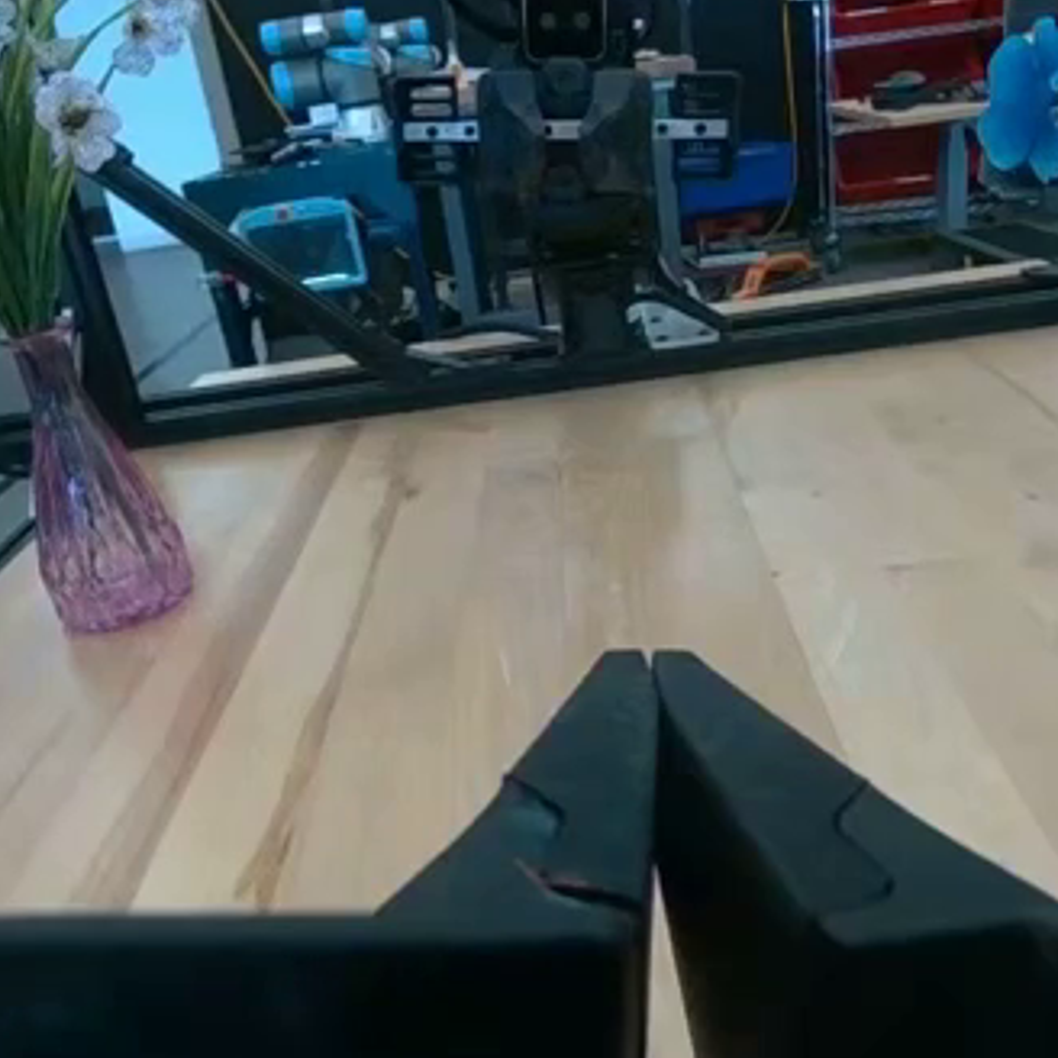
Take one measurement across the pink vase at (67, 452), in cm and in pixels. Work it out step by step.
Actual size ~ 14.0 cm
Endpoints: (19, 341), (139, 620)
Apparent size = sqrt((139 - 19)**2 + (620 - 341)**2) = 304 px
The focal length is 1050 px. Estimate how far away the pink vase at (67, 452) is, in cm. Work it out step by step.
Depth = focal length * actual size / apparent size = 1050 * 14.0 / 304 = 48.4 cm
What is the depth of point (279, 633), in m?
0.481
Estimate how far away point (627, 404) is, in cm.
69.1
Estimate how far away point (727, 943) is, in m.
0.074
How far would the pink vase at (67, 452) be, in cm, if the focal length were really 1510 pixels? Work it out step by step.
Depth = focal length * actual size / apparent size = 1510 * 14.0 / 304 = 69.5 cm
